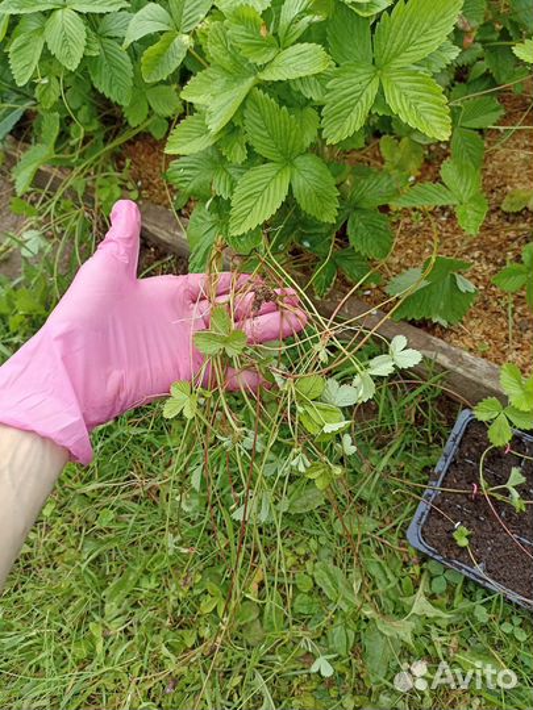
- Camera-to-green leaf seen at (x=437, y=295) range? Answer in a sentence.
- From the lens, the green leaf seen at (x=437, y=295) is about 98.1 centimeters away.
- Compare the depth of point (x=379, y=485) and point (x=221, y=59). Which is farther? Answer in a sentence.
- Of the two, point (x=379, y=485) and point (x=221, y=59), the farther is point (x=379, y=485).
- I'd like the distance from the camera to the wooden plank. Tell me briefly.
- The wooden plank sits 104.6 centimeters from the camera.
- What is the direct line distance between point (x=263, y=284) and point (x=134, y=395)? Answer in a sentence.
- The vector from point (x=263, y=284) to point (x=134, y=395) has a length of 18.5 centimeters.
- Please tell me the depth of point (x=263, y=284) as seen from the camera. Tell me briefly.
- Along the camera's viewing axis, point (x=263, y=284) is 93.7 centimeters out.
